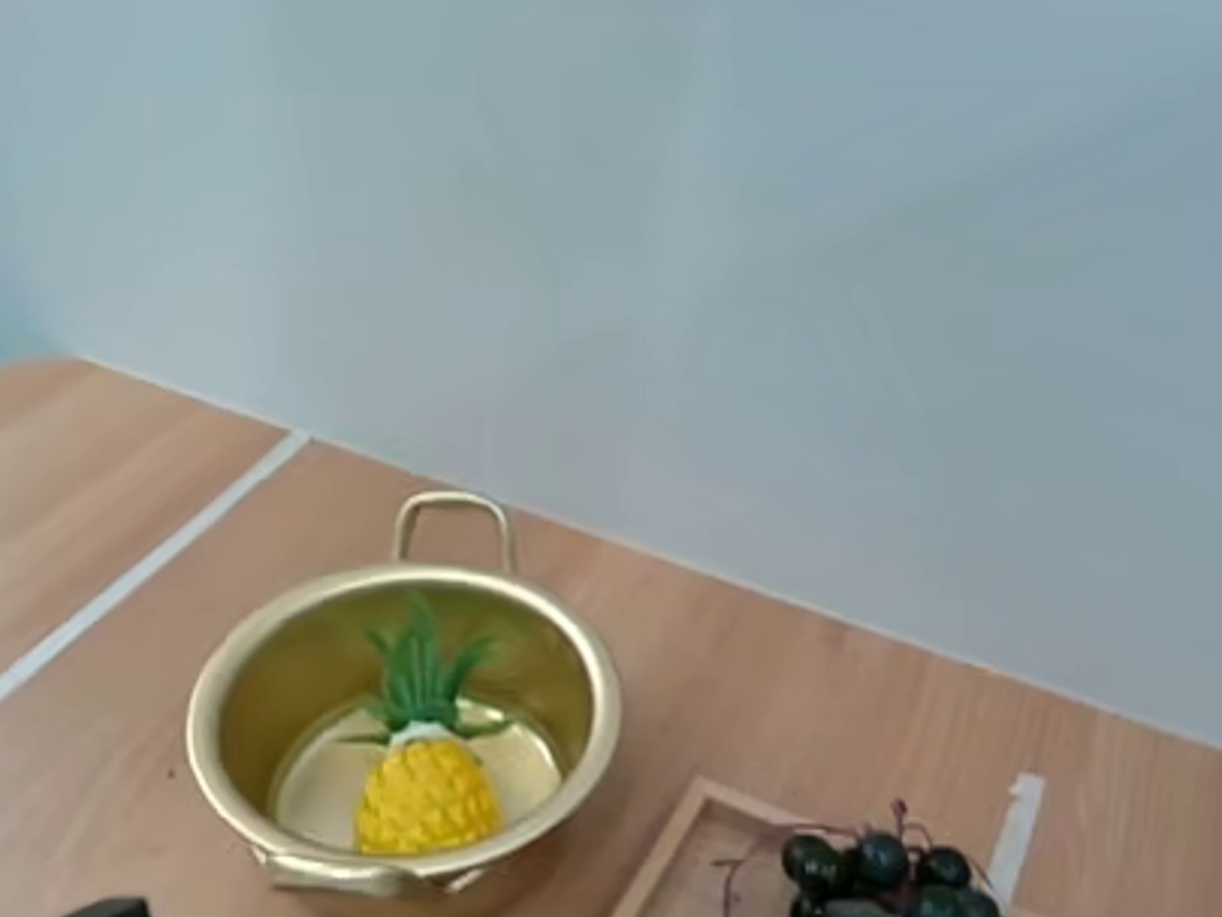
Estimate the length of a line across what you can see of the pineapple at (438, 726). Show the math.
Physical span: about 4.7 cm
Edges: (384, 726), (496, 726)
Span in the image = 496 - 384 = 112 px
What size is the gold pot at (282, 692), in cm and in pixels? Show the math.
Physical span: about 16.0 cm
Edges: (304, 587), (528, 886)
Span in the image = sqrt((528 - 304)^2 + (886 - 587)^2) = 374 px
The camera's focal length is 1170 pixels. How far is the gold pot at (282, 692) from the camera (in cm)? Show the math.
Depth = focal length * physical span / span in the image = 1170 * 16.0 / 374 = 50.1 cm
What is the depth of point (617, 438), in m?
0.598
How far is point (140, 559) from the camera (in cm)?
62.1
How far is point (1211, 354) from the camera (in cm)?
43.7
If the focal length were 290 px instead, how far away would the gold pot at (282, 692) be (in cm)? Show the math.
Depth = focal length * physical span / span in the image = 290 * 16.0 / 374 = 12.4 cm
